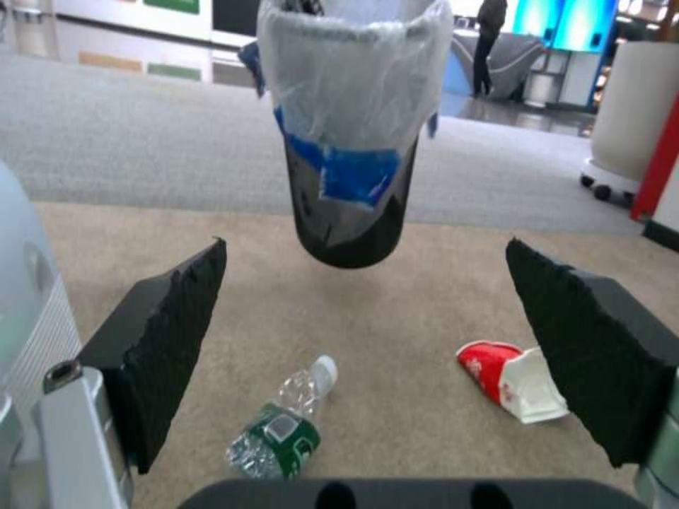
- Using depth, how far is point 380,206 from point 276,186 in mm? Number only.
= 707
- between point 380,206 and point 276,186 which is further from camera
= point 276,186
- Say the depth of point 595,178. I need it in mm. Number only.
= 1648
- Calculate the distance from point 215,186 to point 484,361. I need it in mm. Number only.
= 831
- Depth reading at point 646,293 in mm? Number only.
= 884
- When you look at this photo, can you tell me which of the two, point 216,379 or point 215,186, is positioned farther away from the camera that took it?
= point 215,186
